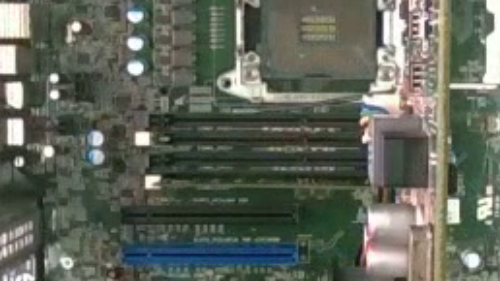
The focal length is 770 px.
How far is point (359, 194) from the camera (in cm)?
39.6
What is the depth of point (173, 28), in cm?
38.8
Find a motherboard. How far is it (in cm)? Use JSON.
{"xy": [216, 72], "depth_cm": 39.1}
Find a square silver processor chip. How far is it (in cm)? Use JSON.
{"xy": [318, 24], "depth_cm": 39.0}
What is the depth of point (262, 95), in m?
0.391
